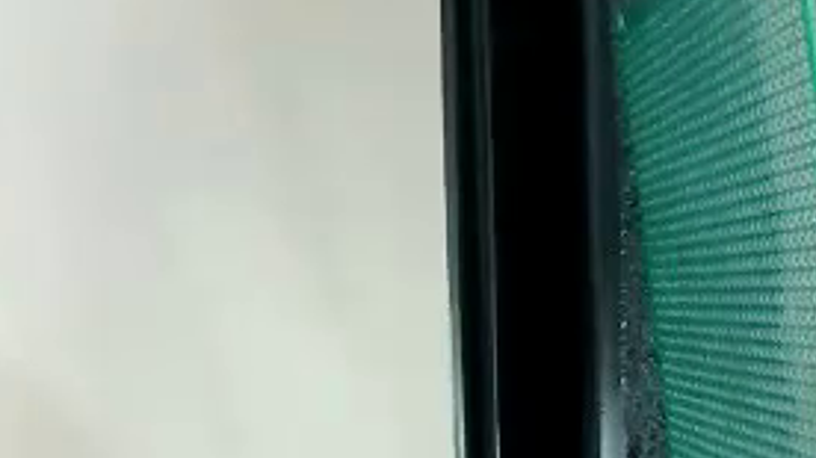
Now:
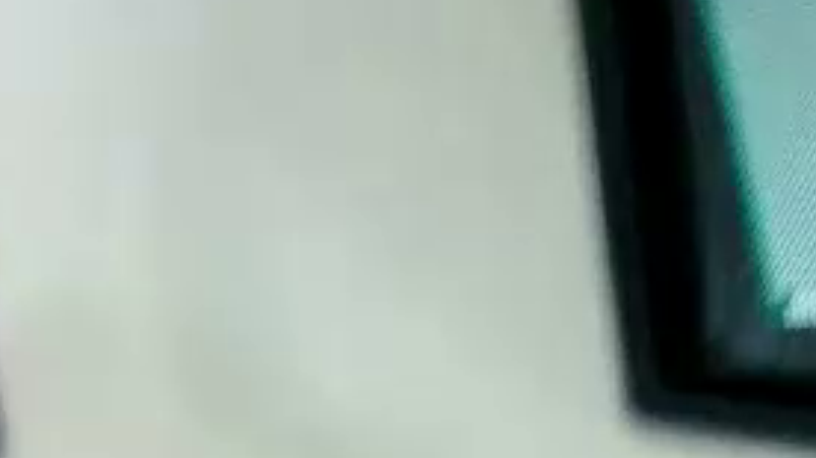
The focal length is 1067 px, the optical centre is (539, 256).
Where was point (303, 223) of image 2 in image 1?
[187, 332]
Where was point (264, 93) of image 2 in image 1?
[157, 177]
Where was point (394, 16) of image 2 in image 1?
[289, 119]
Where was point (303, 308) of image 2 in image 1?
[183, 424]
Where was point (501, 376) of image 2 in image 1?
out of view
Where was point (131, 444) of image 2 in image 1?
out of view
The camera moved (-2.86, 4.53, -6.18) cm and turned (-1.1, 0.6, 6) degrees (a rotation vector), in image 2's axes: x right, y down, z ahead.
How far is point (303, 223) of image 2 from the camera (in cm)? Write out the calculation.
In image 1: (187, 332)
Lens distortion: too large to triangulate
Depth by eye ~ 41.3 cm
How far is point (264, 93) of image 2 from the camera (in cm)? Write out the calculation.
In image 1: (157, 177)
Lens distortion: too large to triangulate
Depth by eye ~ 41.1 cm
